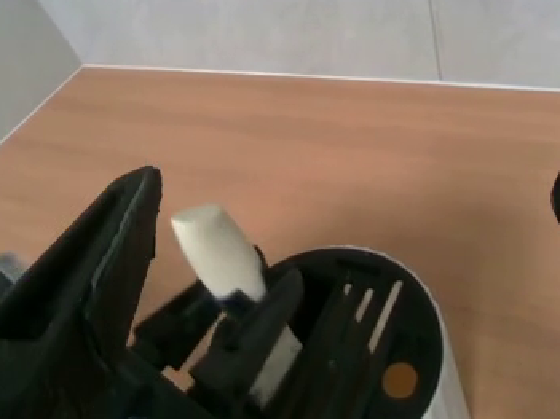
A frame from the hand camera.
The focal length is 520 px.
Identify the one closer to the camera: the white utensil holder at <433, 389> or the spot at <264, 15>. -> The white utensil holder at <433, 389>
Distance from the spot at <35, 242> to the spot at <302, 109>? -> 44.4cm
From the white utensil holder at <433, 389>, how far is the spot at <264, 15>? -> 63.6cm
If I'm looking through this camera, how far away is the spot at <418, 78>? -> 71.4cm
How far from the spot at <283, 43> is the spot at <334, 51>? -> 8.6cm
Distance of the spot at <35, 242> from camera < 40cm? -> No
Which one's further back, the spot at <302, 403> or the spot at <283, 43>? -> The spot at <283, 43>
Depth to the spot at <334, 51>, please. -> 75.0cm
